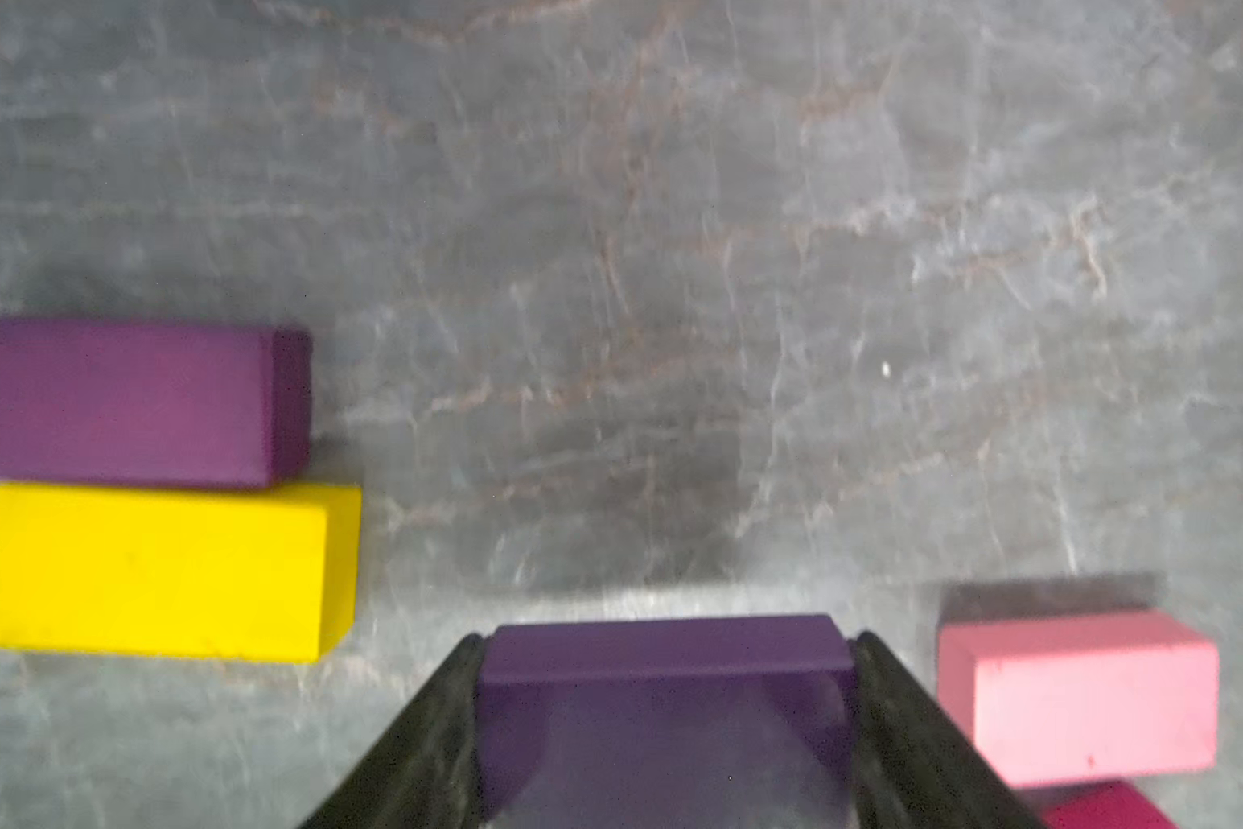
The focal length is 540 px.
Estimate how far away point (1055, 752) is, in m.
0.124
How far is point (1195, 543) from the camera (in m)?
0.140
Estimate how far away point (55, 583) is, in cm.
10.2
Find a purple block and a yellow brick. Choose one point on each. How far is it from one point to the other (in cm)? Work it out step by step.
Purple block: at (72, 401), depth ≈ 10.2 cm
Yellow brick: at (120, 572), depth ≈ 10.3 cm
Gap in the image plane ≈ 3.2 cm
Depth gap = 10.3 − 10.2 = 0.1 cm
Distance = √(gap in the image plane² + depth gap²) = √(3.2² + 0.1²) = 3.2 cm
